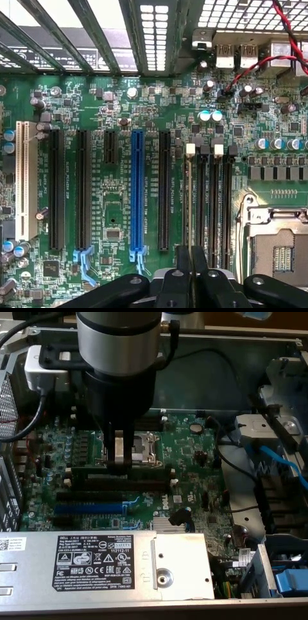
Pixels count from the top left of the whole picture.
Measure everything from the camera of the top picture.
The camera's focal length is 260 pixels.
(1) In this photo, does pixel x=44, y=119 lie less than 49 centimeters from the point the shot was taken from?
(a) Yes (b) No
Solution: (a)
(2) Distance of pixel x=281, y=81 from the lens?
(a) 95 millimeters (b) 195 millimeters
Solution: (b)
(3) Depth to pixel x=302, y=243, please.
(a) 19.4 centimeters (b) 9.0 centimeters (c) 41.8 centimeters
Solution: (a)
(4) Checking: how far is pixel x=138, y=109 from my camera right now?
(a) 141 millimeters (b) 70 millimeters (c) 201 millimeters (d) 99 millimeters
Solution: (c)
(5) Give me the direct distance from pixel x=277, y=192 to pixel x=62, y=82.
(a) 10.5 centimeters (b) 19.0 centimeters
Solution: (b)
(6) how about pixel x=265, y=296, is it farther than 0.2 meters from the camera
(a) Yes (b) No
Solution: (b)
